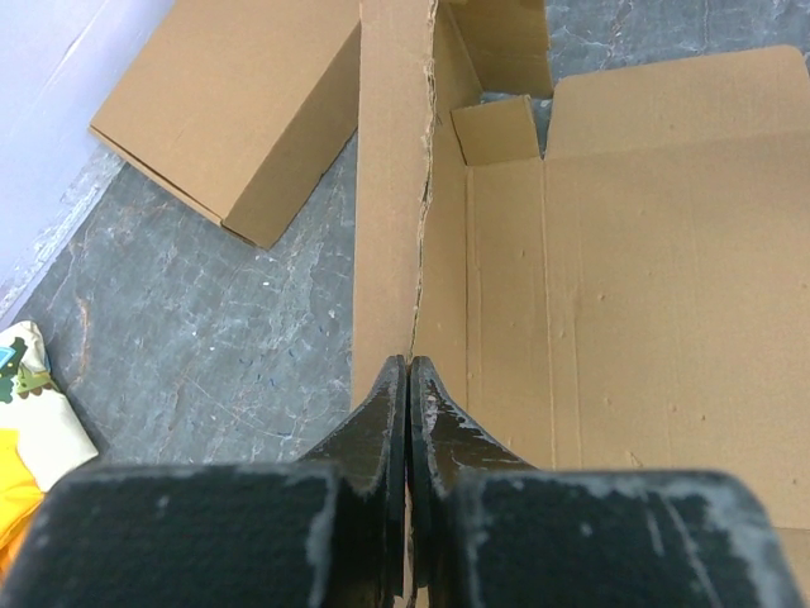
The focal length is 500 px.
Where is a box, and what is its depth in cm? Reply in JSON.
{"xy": [232, 108], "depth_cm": 38.6}
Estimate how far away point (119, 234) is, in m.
0.477
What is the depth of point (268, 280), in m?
0.418
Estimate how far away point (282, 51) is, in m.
0.383
